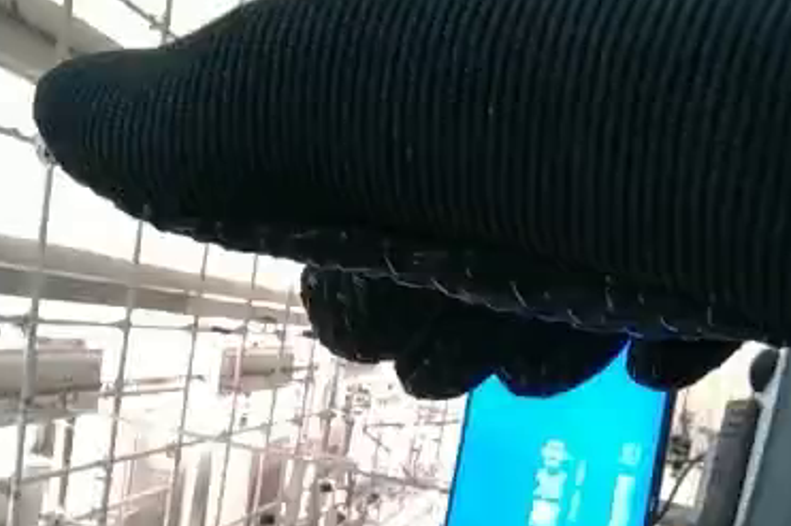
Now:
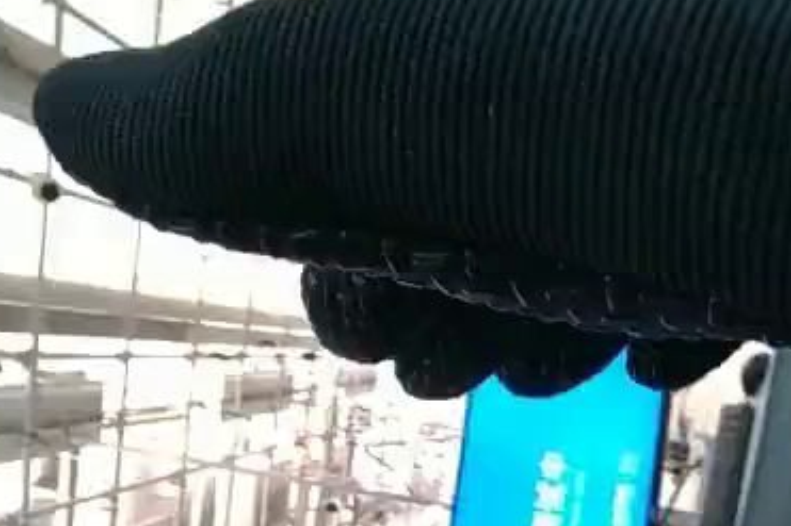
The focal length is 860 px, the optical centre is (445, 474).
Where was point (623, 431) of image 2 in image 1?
[626, 422]
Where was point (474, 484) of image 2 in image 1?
[472, 470]
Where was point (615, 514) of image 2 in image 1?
[614, 505]
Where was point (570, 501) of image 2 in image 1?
[569, 490]
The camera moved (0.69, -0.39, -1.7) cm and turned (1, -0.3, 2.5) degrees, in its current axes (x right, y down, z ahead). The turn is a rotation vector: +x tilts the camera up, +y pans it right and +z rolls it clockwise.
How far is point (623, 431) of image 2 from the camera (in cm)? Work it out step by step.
In image 1: (626, 422)
Lens distortion: small
Corrected for the turn = (626, 422) rotated by (-1, 0.3, -2.5) degrees = (628, 429)
Parallax in x = 628 - 623 = 5 px, too small to triangulate
Estimated depth ≈ 145.5 cm
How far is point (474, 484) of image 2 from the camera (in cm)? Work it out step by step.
In image 1: (472, 470)
Lens distortion: small
Corrected for the turn = (472, 470) rotated by (-1, 0.3, -2.5) degrees = (477, 484)
Parallax in x = 477 - 474 = 3 px, too small to triangulate
Estimated depth ≈ 148.1 cm
